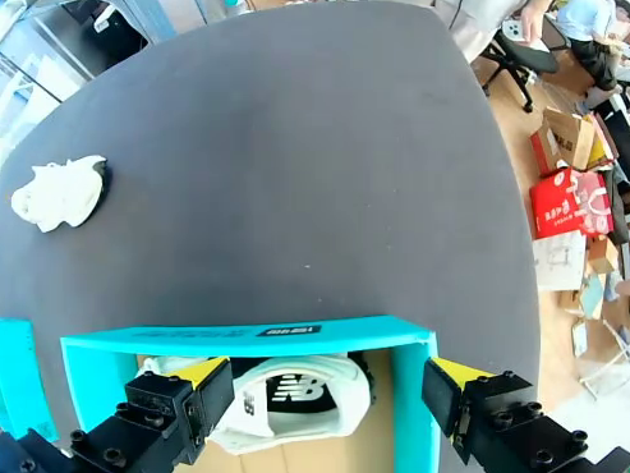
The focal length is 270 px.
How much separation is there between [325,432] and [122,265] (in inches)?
14.43

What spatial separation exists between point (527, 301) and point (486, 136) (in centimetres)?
25.8

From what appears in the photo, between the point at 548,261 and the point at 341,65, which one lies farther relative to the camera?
the point at 548,261

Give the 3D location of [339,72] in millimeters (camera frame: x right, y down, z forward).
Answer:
(35, -269, 381)

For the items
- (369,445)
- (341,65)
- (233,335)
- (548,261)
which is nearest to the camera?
(233,335)

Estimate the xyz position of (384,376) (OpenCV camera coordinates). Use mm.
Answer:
(81, 166, 283)

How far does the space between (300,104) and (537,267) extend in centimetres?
124.3

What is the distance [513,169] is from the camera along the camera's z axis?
0.33m

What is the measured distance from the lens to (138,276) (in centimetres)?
33.4

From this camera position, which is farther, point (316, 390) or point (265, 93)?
point (265, 93)

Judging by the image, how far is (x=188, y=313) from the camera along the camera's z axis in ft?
1.04

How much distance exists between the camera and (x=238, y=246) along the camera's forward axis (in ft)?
1.09

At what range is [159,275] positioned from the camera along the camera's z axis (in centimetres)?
33.2

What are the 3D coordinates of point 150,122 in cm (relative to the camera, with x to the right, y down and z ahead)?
(-29.9, -21.3, 39.3)

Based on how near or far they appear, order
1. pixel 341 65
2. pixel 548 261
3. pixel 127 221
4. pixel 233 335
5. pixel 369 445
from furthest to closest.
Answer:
pixel 548 261
pixel 341 65
pixel 127 221
pixel 369 445
pixel 233 335

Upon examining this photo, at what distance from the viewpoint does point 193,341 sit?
20.0 cm

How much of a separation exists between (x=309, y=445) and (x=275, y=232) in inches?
10.96

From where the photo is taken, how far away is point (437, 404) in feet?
0.27

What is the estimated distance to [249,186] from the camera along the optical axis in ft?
1.14

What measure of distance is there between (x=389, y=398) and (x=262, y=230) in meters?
0.26

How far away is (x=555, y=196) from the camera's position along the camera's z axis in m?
0.86

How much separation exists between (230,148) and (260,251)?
0.16 m

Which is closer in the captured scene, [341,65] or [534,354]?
[534,354]
